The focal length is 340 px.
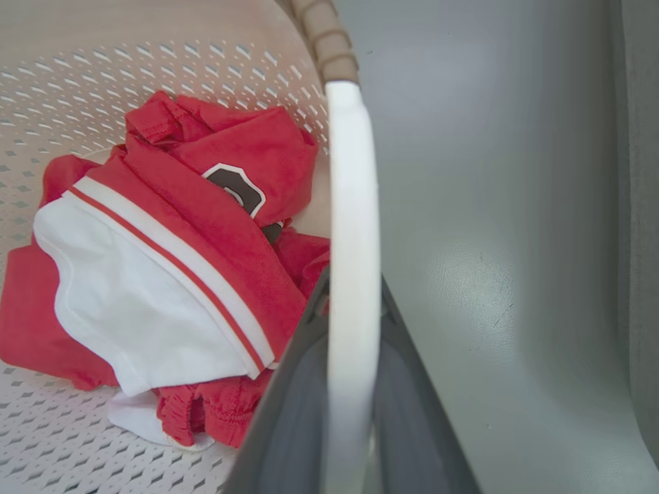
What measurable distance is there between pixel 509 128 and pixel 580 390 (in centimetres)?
28.2

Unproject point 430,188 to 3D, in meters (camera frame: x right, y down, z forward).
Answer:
(0.113, -0.066, 0.374)

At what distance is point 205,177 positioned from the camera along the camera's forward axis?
0.570 feet

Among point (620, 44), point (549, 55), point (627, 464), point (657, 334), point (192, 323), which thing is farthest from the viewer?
point (549, 55)

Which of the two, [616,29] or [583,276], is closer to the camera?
[616,29]

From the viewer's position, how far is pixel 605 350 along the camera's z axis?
31.8 centimetres

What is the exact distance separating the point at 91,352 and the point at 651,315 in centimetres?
33.7

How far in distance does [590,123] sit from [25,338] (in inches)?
20.08

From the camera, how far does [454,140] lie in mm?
373

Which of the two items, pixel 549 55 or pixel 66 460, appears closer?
pixel 66 460

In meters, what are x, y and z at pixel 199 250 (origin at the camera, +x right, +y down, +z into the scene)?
(-0.061, 0.001, 0.159)

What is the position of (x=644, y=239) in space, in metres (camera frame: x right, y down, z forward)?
(0.206, -0.005, 0.208)

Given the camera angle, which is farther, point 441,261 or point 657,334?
point 441,261

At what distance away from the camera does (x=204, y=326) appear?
156mm

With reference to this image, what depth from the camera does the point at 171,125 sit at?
180mm

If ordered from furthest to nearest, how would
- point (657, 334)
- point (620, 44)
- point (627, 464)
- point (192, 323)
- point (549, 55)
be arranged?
point (549, 55) → point (627, 464) → point (620, 44) → point (657, 334) → point (192, 323)

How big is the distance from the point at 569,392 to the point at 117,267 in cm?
40.5

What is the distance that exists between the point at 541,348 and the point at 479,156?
0.21 m

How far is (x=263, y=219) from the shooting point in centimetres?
18.2

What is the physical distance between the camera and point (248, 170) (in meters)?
0.17

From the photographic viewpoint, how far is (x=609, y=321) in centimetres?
31.9

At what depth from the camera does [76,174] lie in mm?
201

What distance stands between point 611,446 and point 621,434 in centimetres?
1.5
